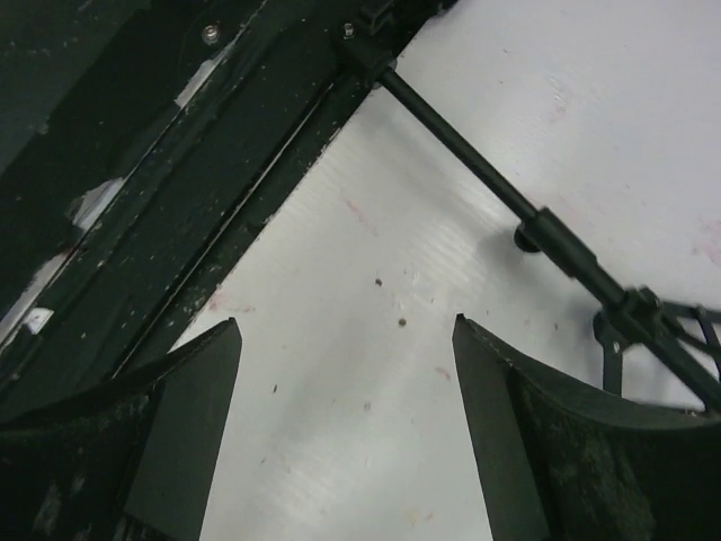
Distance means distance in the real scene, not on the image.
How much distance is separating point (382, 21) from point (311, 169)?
0.310ft

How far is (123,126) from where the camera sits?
272mm

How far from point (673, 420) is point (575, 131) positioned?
27.4 cm

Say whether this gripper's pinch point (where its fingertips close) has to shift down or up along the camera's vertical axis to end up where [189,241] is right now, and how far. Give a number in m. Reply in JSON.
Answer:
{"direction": "up", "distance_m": 0.039}

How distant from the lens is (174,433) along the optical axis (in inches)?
3.80

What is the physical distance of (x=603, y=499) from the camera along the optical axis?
0.062 m

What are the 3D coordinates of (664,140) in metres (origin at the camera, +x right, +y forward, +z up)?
(0.203, 0.295, 0.090)

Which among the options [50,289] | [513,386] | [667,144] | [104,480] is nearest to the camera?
[104,480]

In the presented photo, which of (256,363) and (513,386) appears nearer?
(513,386)

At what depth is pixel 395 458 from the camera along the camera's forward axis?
0.884 ft

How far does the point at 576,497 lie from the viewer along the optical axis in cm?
6.7

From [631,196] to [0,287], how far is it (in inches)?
15.75

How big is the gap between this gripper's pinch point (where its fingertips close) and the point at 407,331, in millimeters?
132

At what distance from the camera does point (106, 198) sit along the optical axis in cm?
26.8

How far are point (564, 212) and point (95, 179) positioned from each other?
29.7 cm

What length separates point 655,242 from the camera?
11.40 inches

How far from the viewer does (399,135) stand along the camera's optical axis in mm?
284

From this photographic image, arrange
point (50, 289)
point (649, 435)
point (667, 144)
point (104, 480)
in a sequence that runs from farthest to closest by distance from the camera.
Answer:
point (667, 144) → point (50, 289) → point (104, 480) → point (649, 435)

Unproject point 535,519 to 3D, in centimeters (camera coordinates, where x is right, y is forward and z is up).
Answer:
(3.2, 8.2, -4.6)

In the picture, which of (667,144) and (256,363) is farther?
(667,144)

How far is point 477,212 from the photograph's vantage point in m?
0.284

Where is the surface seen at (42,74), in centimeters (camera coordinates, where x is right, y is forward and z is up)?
(-20.0, 27.2, 12.3)

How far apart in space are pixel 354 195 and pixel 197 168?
3.90 inches

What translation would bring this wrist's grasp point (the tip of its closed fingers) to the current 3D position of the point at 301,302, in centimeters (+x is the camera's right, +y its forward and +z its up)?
(-3.2, 12.4, 0.1)

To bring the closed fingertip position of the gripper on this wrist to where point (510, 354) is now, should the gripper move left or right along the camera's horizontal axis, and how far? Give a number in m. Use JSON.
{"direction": "right", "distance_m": 0.042}

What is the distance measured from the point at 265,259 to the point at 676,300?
0.268 metres

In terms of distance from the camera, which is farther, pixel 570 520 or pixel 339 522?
pixel 339 522
